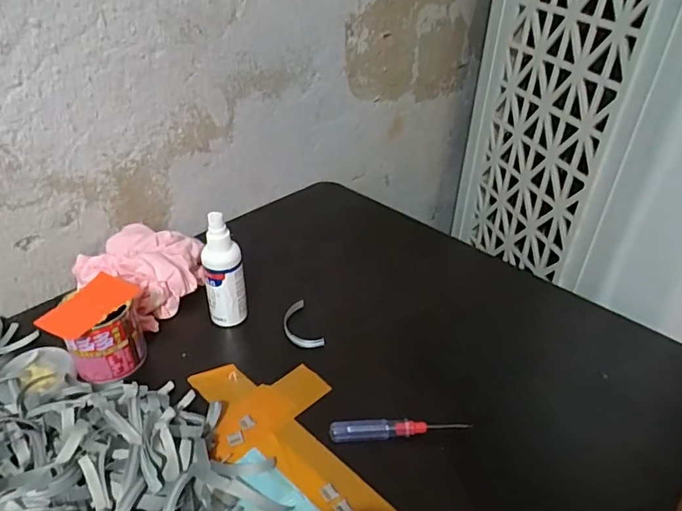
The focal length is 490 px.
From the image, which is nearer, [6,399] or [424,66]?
[6,399]

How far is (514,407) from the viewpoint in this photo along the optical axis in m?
0.682

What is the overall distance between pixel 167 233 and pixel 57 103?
17.5cm

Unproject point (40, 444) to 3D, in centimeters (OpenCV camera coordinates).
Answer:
(-23.8, 15.0, 38.7)

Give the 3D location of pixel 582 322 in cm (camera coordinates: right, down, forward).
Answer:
(28.3, 7.8, 58.6)

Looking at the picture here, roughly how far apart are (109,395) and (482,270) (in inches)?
19.15

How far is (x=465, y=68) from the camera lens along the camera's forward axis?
3.281 ft

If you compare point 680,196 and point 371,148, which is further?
point 371,148

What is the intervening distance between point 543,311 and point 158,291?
0.459 metres

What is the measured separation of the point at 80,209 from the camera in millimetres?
545

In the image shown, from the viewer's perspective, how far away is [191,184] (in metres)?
0.641

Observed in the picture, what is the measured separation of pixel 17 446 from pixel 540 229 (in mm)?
730

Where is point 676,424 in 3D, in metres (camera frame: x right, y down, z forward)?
(0.330, 0.167, 0.494)

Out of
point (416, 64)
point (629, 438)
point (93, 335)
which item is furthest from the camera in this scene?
point (416, 64)

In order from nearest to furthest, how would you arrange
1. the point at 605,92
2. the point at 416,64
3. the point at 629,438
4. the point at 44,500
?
1. the point at 44,500
2. the point at 629,438
3. the point at 605,92
4. the point at 416,64

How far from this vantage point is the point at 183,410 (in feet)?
1.400

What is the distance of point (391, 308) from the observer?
2.597 ft

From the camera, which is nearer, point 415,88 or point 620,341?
point 620,341

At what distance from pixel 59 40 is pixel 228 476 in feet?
1.396

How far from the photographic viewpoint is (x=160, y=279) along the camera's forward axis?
1.735ft

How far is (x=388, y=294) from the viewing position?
0.790m

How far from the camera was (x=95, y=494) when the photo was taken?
35.0 centimetres

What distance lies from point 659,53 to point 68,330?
0.654 meters
